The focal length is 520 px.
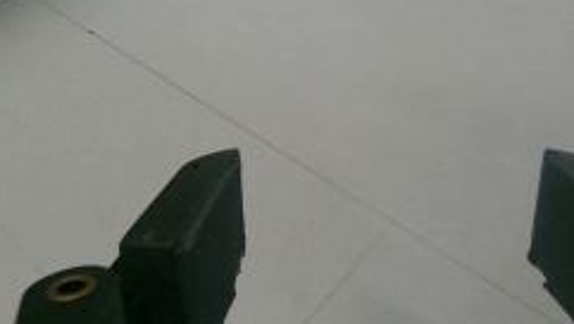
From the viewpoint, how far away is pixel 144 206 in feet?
0.688

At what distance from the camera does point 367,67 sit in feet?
0.740

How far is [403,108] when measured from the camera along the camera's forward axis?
207 millimetres

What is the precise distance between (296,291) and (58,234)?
0.101 metres

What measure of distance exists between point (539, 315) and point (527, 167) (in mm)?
54

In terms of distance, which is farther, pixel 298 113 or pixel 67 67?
pixel 67 67

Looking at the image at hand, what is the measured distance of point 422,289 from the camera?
0.162m

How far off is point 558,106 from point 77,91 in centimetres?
21.7

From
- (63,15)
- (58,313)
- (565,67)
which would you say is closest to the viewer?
(58,313)

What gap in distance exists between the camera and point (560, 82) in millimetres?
196

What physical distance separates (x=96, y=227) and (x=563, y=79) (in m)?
0.193

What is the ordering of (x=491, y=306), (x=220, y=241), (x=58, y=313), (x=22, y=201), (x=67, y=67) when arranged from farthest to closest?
(x=67, y=67), (x=22, y=201), (x=491, y=306), (x=220, y=241), (x=58, y=313)

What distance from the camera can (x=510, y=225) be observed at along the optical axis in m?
0.166

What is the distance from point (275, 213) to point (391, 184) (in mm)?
44

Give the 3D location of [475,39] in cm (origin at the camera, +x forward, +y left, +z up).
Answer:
(22.1, -8.3, 5.4)

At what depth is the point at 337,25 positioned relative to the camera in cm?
24.7

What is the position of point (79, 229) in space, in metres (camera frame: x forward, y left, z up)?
(0.210, 0.080, -0.026)

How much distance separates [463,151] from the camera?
188 mm

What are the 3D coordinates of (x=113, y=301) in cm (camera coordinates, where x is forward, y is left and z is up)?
(6.7, 2.1, -1.7)

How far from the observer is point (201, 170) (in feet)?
0.308

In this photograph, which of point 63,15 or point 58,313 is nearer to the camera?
point 58,313
